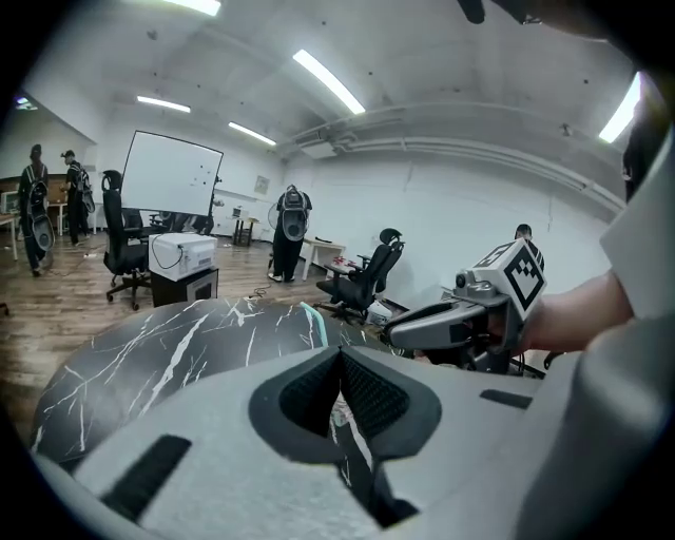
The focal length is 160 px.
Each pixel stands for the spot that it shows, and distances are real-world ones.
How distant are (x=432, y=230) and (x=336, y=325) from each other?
102.83 inches

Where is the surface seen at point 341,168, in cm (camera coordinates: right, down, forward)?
(10.5, -252.8, 362.6)

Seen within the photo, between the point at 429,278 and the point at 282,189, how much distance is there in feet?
17.748

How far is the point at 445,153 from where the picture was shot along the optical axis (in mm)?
1906

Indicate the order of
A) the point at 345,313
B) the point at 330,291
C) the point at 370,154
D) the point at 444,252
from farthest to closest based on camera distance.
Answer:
1. the point at 370,154
2. the point at 444,252
3. the point at 345,313
4. the point at 330,291

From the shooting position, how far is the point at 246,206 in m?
4.554

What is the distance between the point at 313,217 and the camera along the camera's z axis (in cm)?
415.0

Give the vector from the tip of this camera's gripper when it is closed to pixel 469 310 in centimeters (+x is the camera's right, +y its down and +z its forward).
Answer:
(12.5, -1.1, 1.9)

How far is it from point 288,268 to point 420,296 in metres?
2.277

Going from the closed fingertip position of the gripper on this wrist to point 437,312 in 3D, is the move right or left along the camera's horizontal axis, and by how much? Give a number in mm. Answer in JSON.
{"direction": "right", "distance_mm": 124}

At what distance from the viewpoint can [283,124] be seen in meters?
3.177

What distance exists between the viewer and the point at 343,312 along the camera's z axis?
178.2 cm

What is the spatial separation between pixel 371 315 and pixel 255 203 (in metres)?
5.044

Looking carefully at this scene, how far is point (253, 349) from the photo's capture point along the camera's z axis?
1.015 feet

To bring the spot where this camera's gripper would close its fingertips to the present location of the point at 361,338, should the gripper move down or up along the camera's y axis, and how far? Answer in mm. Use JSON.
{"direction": "down", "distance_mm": 166}

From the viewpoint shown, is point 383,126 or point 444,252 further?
point 383,126

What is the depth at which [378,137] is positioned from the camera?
106.62 inches

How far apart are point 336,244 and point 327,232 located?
50.1 centimetres

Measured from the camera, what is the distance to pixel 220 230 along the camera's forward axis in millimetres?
4223

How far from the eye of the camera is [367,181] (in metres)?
3.169

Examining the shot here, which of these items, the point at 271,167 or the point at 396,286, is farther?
the point at 271,167

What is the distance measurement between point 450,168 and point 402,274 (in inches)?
83.22

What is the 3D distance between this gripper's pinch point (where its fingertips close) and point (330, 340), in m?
0.354

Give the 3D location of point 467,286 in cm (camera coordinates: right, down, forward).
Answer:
(16.5, 2.3, 16.7)

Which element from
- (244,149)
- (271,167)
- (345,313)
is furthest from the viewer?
(271,167)

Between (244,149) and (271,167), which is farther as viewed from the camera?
(271,167)

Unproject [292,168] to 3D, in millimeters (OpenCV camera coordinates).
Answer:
(-1542, -3491, 4905)
